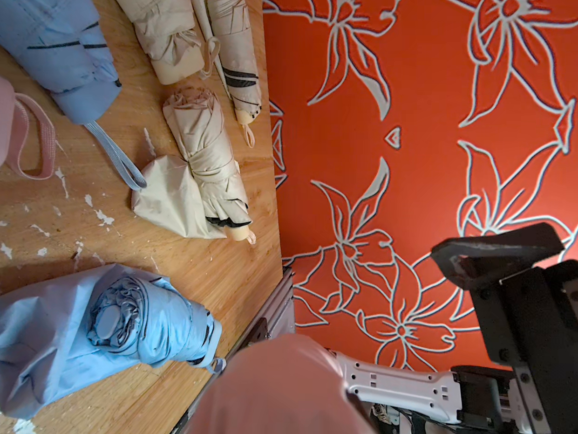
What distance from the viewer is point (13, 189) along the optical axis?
0.202m

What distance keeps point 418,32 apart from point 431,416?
2.075 ft

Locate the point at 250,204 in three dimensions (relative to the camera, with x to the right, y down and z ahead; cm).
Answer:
(-6.8, -1.9, 56.5)

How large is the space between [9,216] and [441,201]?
70.3cm

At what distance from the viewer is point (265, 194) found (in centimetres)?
63.6

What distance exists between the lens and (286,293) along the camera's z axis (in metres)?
0.765

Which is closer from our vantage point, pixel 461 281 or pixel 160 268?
pixel 461 281

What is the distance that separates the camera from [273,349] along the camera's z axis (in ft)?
0.238

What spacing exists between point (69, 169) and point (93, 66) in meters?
0.074

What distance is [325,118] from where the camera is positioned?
72.0 centimetres

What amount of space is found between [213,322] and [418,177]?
53.0cm

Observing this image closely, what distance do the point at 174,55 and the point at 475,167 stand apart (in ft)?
1.983

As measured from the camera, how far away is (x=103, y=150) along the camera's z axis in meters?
0.268

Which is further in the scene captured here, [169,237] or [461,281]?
[169,237]

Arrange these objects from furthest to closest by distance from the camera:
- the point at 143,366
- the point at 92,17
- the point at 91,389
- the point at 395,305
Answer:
the point at 395,305, the point at 143,366, the point at 91,389, the point at 92,17

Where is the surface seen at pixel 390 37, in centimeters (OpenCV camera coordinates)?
(20.5, -33.9, 65.3)

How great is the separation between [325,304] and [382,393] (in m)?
0.495

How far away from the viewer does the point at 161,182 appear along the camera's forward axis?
310 mm

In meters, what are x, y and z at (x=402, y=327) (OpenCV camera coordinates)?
(0.281, 0.258, 0.764)

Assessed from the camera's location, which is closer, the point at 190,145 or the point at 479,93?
the point at 190,145

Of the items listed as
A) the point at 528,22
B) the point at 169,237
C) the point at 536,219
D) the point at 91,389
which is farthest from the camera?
the point at 536,219

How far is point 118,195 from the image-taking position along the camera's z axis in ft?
0.923

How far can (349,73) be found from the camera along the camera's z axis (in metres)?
0.688
